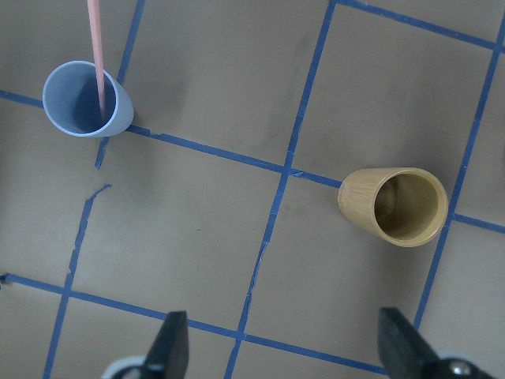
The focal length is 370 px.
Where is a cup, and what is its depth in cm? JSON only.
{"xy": [398, 203], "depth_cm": 48.3}
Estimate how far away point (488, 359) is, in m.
0.525
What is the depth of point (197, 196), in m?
0.500
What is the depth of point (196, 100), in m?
0.493
